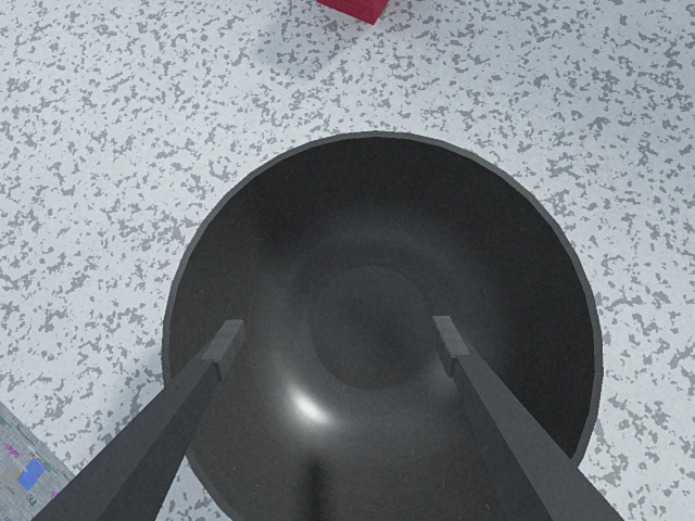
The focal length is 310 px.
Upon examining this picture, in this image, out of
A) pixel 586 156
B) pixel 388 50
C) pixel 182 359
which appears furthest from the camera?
pixel 388 50

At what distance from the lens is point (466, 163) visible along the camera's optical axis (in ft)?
0.433

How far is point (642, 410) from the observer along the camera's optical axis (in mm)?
160

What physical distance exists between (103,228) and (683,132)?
36.1 centimetres

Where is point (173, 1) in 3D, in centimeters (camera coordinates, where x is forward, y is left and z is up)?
(22.9, 12.8, 19.0)

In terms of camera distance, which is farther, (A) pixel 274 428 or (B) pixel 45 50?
(B) pixel 45 50

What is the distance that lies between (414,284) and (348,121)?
0.373 ft

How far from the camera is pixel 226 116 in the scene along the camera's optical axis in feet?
0.681

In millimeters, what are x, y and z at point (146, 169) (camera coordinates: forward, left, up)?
(203, 131, 59)

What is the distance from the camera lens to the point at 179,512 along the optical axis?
0.534 feet

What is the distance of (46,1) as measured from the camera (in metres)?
0.236

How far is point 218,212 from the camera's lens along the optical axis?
0.131m

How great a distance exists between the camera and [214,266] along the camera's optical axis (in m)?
0.141

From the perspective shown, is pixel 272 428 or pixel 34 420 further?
pixel 34 420

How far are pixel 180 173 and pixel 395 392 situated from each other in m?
0.187

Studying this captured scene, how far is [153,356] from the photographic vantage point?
0.179 metres

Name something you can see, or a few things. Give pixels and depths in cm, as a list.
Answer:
- bowl (356, 330): 17.2 cm

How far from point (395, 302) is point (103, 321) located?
0.565 feet
